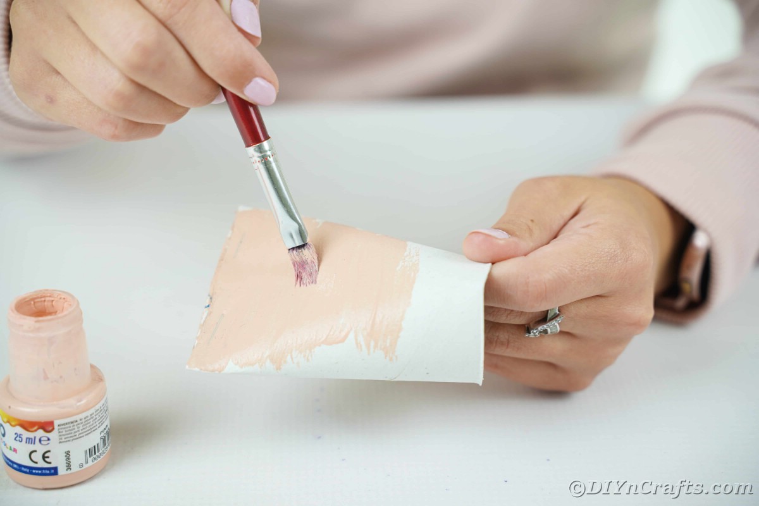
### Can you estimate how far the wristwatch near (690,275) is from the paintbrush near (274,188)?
0.180 m

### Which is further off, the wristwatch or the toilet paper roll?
the wristwatch

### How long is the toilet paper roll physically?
0.089 m

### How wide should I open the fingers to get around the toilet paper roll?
0.048 m

